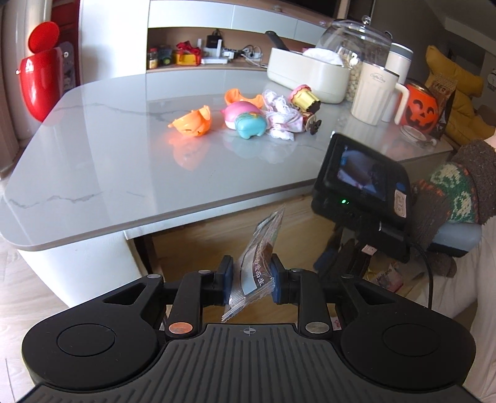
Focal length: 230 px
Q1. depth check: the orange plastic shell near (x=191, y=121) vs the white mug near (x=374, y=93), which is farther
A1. The white mug, I'd say.

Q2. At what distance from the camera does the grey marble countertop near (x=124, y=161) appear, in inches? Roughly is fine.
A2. About 8 inches.

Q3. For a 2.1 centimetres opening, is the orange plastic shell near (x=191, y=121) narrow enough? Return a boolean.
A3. false

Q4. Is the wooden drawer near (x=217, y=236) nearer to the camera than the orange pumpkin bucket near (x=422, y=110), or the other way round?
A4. That's the wooden drawer.

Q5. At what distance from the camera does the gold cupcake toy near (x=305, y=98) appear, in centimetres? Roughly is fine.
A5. 37 centimetres or so.

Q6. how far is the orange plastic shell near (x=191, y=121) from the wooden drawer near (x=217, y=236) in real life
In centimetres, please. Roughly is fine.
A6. They're about 16 centimetres apart.

